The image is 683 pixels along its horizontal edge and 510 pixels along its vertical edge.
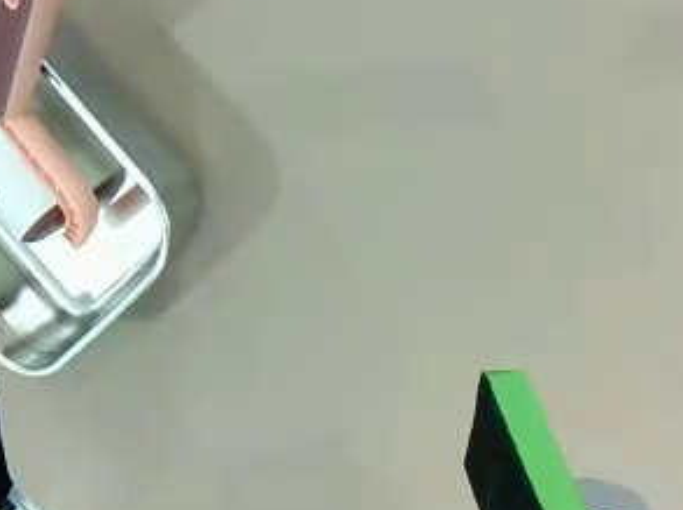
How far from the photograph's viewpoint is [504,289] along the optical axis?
36.6cm

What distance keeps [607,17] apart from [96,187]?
0.811 feet

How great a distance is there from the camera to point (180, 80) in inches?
14.53

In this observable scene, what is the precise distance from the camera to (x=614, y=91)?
32.9 centimetres

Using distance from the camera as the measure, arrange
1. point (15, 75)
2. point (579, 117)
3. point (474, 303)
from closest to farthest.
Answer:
point (15, 75), point (579, 117), point (474, 303)

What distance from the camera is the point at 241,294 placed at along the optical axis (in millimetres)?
396

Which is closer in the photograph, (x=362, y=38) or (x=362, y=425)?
(x=362, y=38)

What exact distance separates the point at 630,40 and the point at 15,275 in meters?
0.311

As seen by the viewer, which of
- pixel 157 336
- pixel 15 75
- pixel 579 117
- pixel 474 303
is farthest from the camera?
pixel 157 336

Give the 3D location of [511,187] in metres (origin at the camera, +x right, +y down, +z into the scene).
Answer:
(0.072, -0.028, 0.351)

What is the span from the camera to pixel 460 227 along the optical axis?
36.2cm

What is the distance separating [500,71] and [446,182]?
5.3 centimetres

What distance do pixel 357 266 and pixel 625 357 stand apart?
5.05 inches

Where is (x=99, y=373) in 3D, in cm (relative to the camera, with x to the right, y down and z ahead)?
(-12.7, 6.4, 43.0)

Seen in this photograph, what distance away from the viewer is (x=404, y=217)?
366mm

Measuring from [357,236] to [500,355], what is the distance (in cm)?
8.4

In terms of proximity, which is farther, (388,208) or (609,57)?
(388,208)

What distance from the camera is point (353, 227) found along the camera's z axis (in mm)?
373

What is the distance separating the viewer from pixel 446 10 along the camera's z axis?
333 millimetres

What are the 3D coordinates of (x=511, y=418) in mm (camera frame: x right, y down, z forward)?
(26, 25, 126)

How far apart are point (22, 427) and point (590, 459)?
0.310m

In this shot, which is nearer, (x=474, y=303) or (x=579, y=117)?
(x=579, y=117)

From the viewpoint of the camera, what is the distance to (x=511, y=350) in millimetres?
374
